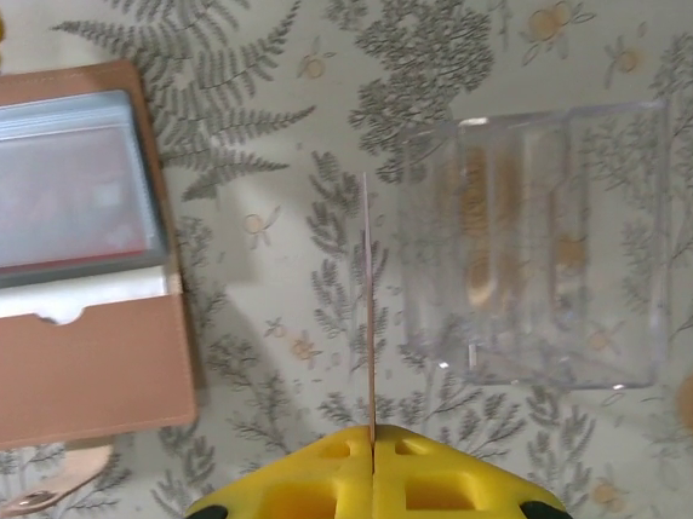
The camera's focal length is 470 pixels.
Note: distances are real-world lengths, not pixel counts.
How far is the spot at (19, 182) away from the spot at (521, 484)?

About 21.8 centimeters

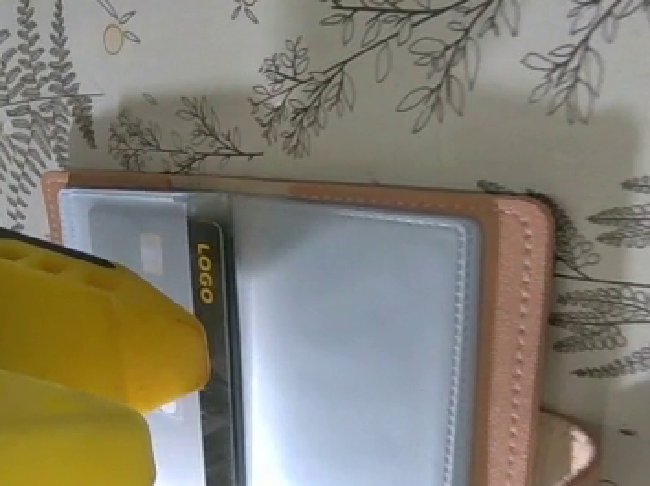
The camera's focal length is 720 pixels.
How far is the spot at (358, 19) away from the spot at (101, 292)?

About 7.8 centimeters

